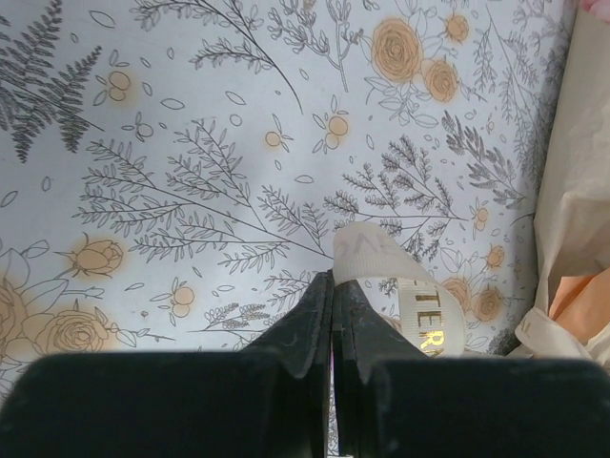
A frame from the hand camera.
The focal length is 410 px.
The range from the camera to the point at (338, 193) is 25.3 cm.
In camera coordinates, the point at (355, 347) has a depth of 8.0 cm.
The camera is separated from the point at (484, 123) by 29.5 cm.
